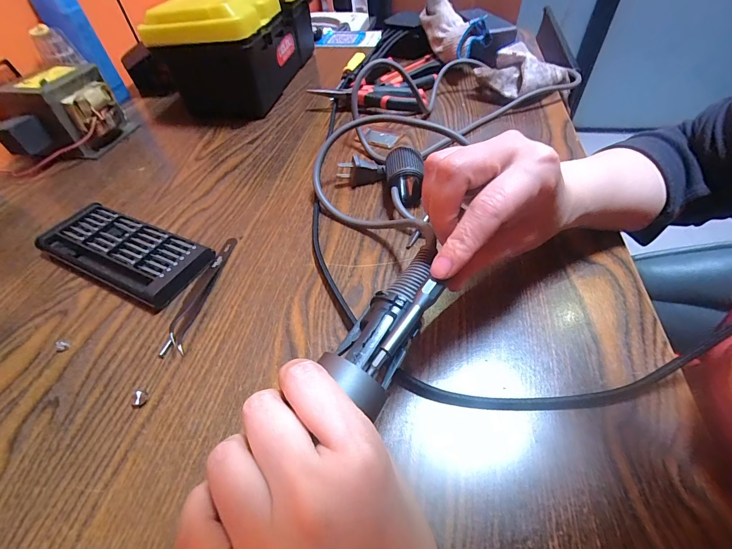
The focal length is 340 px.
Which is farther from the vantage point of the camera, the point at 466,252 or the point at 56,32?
the point at 56,32

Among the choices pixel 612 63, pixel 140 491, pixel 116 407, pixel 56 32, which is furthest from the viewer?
pixel 612 63

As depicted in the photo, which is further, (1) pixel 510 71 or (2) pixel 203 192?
(1) pixel 510 71

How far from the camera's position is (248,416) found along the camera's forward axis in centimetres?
12.6

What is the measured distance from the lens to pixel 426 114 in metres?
0.447

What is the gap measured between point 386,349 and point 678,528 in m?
0.167

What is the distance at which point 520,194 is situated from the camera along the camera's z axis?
0.523 ft

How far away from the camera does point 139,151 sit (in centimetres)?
43.1

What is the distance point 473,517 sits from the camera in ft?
0.557

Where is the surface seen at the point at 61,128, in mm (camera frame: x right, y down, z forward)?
(-361, -174, 400)

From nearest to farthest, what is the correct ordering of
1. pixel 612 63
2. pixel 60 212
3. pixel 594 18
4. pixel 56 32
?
pixel 60 212, pixel 56 32, pixel 594 18, pixel 612 63

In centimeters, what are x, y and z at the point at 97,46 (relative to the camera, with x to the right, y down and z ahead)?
(-39.2, -33.4, 49.3)

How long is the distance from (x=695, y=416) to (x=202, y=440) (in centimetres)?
28.7

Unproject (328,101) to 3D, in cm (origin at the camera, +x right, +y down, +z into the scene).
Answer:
(-5.3, -24.1, 47.1)

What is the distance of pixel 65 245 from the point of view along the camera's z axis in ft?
0.991

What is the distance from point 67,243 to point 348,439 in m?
0.334

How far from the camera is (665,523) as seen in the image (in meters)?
0.164

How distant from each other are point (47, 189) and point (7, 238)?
7.8 centimetres

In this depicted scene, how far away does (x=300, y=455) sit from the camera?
0.370 feet

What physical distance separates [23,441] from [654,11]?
82.49 inches

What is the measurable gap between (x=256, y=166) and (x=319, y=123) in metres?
0.121

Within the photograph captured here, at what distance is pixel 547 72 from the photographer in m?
0.438
